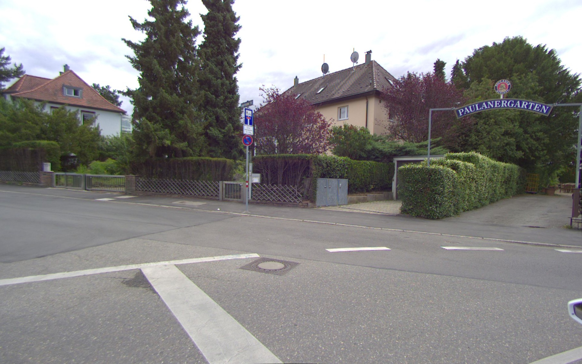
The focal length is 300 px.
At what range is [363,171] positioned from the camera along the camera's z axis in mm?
15799

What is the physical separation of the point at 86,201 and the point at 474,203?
18.2 metres

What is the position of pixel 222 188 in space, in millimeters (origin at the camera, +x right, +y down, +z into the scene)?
(-3497, 216, 14656)

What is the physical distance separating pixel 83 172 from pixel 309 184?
18757mm

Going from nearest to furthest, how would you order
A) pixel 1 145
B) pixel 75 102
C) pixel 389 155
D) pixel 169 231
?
pixel 169 231 → pixel 389 155 → pixel 1 145 → pixel 75 102

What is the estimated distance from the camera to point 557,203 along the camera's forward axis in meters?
15.7

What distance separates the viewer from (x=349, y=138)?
52.7 ft

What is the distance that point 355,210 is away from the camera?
1212 centimetres

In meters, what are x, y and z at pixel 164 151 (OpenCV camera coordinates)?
(-7.76, -1.87, 18.00)

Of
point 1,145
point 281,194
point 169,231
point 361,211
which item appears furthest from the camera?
point 1,145

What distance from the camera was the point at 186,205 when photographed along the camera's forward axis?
12473 millimetres

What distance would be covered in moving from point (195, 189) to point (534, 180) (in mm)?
30260

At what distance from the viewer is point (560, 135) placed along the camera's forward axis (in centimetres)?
2363

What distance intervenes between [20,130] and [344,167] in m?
22.7

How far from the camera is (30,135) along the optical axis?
21.7 meters

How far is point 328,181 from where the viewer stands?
13920mm

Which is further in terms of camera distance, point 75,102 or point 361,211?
point 75,102

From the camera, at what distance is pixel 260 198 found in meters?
13.9

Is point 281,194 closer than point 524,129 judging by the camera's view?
Yes

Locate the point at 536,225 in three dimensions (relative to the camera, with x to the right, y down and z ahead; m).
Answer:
(8.23, 1.35, 10.09)

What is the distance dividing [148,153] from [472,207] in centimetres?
1622

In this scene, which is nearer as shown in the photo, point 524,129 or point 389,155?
point 389,155

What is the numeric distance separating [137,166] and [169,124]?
3512 mm
